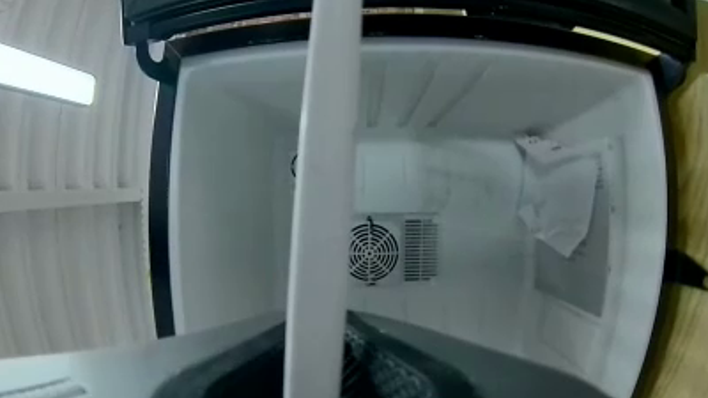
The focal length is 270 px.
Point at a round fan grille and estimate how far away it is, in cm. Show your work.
Position in the image: (374, 248)
Edges: (373, 221), (373, 282)
Size in pixels = 282 - 221 = 61 px
Actual size: about 5.9 cm
Depth = focal length * actual size / size in pixels = 270 * 5.9 / 61 = 26.1 cm
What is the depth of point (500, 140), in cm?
24.3
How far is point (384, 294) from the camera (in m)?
0.24
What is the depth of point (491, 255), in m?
0.23
